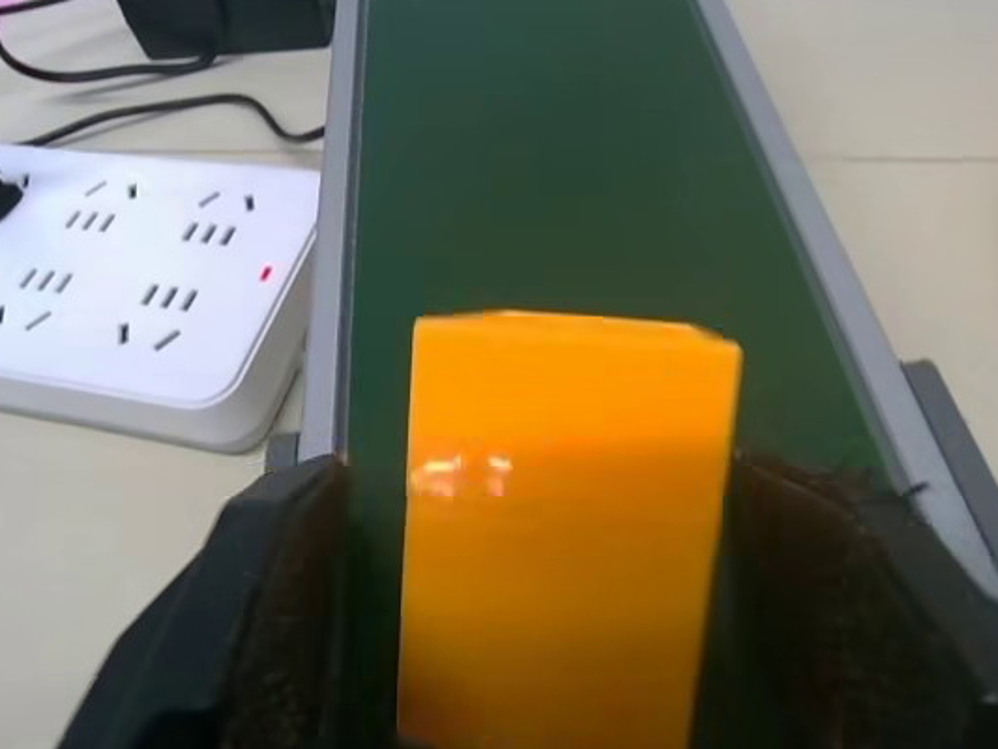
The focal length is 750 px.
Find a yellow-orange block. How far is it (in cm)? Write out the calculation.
Position in the image: (557, 540)
Opposite edges: (402, 543), (714, 566)
Size in the image = √((714 - 402)² + (566 - 543)²) = 313 px
Actual size ≈ 3.6 cm
Depth = focal length × actual size / size in the image = 750 × 3.6 / 313 = 8.6 cm
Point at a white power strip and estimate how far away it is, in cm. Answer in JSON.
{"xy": [90, 296], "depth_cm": 23.7}
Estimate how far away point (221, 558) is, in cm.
7.2
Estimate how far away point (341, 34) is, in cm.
17.8
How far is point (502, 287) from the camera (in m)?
0.128
